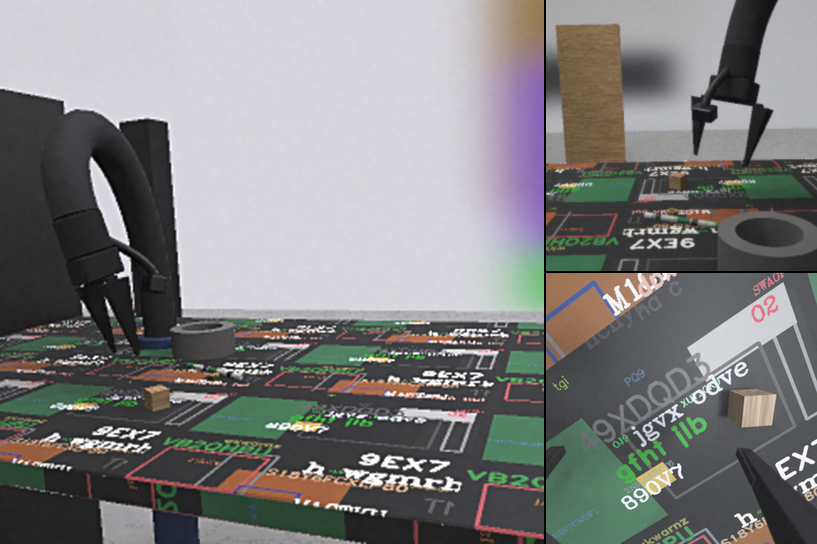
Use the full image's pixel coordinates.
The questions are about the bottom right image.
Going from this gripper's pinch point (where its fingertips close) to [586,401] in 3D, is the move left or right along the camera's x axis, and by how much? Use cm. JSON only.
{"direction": "left", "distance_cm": 6.3}

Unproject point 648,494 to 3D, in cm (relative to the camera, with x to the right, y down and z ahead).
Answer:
(-3.5, 8.9, 16.8)

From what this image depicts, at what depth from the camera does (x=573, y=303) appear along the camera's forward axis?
0.11m

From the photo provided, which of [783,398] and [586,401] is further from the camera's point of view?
[783,398]

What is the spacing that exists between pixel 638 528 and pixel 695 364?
0.604 ft

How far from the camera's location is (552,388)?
124 millimetres

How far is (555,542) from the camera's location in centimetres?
16.6

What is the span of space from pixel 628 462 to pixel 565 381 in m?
0.09

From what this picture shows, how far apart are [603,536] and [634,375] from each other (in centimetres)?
17.8

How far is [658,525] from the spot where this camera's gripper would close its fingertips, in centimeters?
14.3

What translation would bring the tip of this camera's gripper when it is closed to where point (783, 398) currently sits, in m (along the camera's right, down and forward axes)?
(0.112, -0.032, 0.076)

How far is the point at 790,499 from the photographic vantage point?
0.202 feet

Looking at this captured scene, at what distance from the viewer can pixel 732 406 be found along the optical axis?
148 mm

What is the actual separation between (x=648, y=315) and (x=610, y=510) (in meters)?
0.19

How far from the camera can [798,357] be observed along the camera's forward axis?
155 millimetres

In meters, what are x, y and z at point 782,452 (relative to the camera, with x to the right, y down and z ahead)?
(0.104, 0.046, 0.182)

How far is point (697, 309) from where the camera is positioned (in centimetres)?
12.9

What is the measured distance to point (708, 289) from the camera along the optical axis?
0.414 feet

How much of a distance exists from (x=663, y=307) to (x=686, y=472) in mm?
149

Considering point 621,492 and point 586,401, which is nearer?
point 586,401

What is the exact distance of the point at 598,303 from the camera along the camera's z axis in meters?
0.12

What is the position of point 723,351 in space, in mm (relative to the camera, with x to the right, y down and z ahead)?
(34, -48, 141)

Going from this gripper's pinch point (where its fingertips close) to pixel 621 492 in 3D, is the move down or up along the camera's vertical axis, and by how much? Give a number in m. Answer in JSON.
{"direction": "down", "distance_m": 0.063}

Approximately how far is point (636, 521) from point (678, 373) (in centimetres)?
16.4
